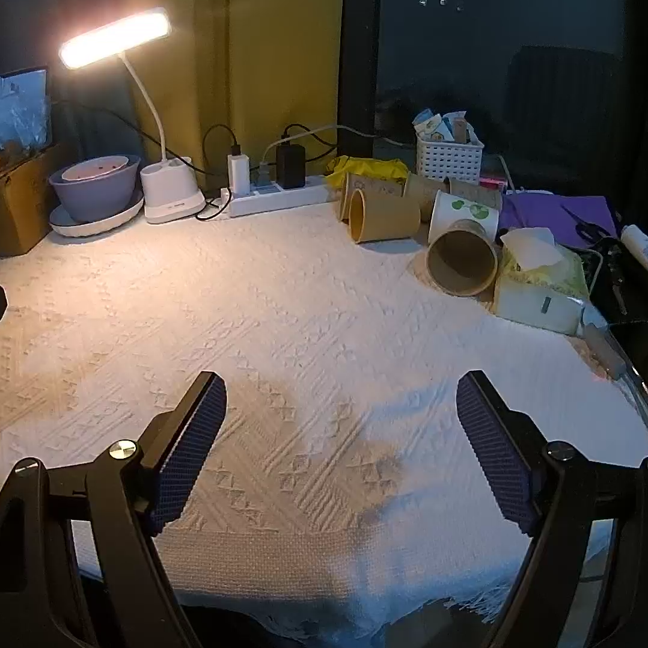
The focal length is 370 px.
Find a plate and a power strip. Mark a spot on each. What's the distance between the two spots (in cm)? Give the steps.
Plate: pixel (61, 222), depth ≈ 46.3 cm
Power strip: pixel (264, 198), depth ≈ 55.2 cm
Difference across the image ≈ 33.2 cm
Depth difference = 55.2 − 46.3 = 8.9 cm
Distance = √(difference across the image² + depth difference²) = √(33.2² + 8.9²) = 34.4 cm
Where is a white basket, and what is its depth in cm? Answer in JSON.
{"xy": [437, 160], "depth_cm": 52.3}
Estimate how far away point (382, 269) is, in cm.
42.1
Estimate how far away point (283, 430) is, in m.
0.238
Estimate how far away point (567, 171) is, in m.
0.808
